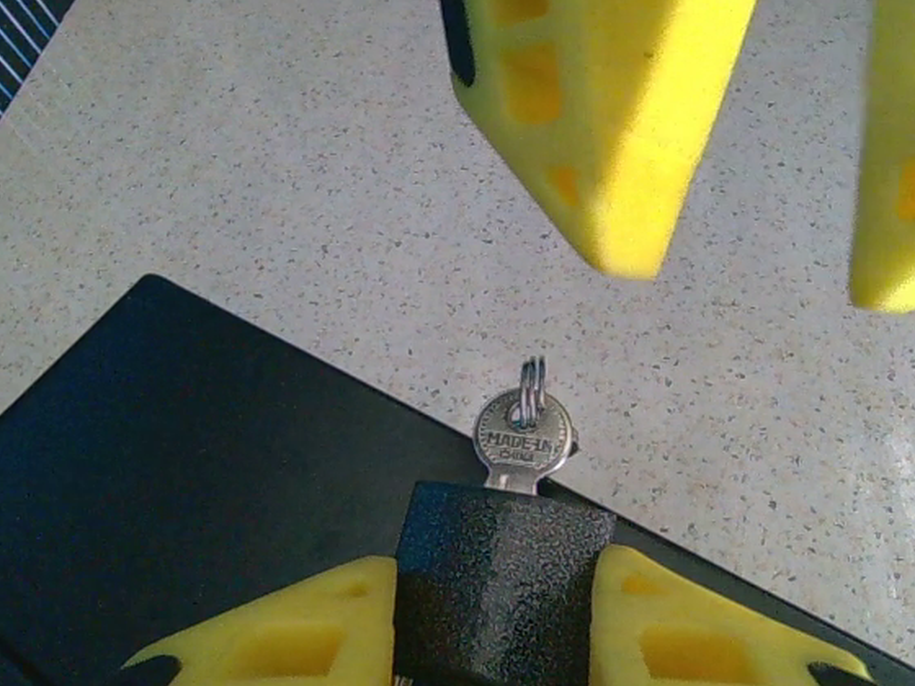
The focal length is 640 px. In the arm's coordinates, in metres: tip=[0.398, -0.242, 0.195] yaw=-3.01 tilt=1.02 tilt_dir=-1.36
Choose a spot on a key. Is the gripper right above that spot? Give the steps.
Key: pixel (525, 433)
Going straight down, the gripper lands at: (489, 595)
Gap right in the picture ≈ 0.006 m
Gap up in the picture ≈ 0.025 m
Picture right, in the arm's axes = (cos(yaw), sin(yaw)) = (cos(-3.01), sin(-3.01)) = (-0.991, -0.131)
Picture up, in the arm's axes = (-sin(yaw), cos(yaw)) = (0.131, -0.991)
Move = gap right × picture right + gap up × picture up = 0.006 × (-0.991, -0.131) + 0.025 × (0.131, -0.991) = (-0.003, -0.026) m
Target = tip + move = (0.398, -0.242) + (-0.003, -0.026) = (0.395, -0.268) m
Length of the move = √((-0.003)² + (-0.026)²) = 0.026 m
Lined up (within 0.02 m)? 0.026 ≥ 0.02, so no
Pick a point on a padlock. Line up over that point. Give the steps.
Padlock: pixel (505, 610)
Going straight down, the gripper lands at: (489, 595)
Gap right in the picture ≈ 0.004 m
Gap up in the picture ≈ -0.003 m
Picture right, in the arm's axes = (cos(yaw), sin(yaw)) = (cos(-3.01), sin(-3.01)) = (-0.991, -0.131)
Picture up, in the arm's axes = (-sin(yaw), cos(yaw)) = (0.131, -0.991)
Move = gap right × picture right + gap up × picture up = 0.004 × (-0.991, -0.131) + (-0.003) × (0.131, -0.991) = (-0.004, 0.002) m
Target = tip + move = (0.398, -0.242) + (-0.004, 0.002) = (0.394, -0.240) m
Length of the move = √((-0.004)² + 0.002²) = 0.004 m
Already lined up (within 0.02 m)? 0.004 < 0.02, so yes
